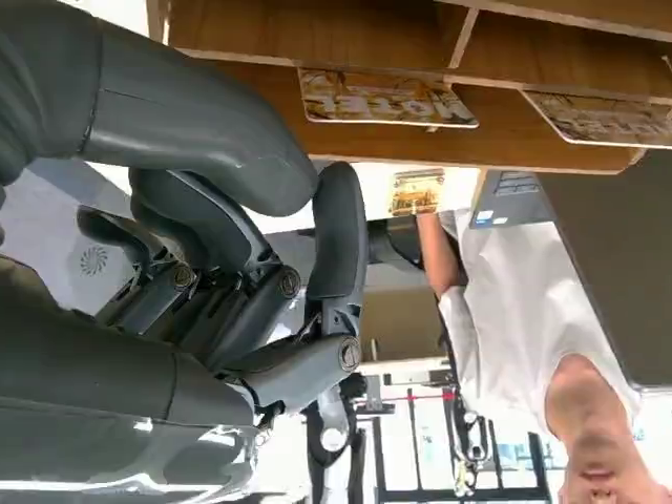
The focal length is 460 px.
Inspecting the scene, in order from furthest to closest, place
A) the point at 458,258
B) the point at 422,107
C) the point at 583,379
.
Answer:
the point at 458,258
the point at 583,379
the point at 422,107

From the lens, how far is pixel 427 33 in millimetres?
175

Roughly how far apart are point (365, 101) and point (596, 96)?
0.102m

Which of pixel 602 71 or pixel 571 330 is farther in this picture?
pixel 571 330

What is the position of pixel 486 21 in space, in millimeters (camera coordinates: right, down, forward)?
(60, -92, 184)

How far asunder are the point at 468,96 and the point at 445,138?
28 mm

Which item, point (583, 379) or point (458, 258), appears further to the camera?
point (458, 258)

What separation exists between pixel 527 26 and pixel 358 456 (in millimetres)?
1878

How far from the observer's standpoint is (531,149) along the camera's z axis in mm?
201

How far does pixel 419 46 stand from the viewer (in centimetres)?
17.1

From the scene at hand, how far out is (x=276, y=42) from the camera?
0.513 ft

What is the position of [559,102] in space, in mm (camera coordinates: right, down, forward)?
(85, -57, 176)

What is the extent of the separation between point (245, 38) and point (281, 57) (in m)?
0.014

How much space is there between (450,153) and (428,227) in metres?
0.845

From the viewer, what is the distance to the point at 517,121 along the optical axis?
0.206m

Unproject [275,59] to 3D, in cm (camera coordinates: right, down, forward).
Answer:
(-2.1, -6.6, 15.5)

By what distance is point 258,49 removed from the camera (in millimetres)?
153

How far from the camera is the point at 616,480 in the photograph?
2.348 feet

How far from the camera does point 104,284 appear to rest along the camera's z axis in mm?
1312

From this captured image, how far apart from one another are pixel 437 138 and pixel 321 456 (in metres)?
1.778

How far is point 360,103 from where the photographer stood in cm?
14.6

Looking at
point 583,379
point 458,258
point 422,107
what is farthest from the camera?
point 458,258

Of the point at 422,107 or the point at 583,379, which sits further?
the point at 583,379
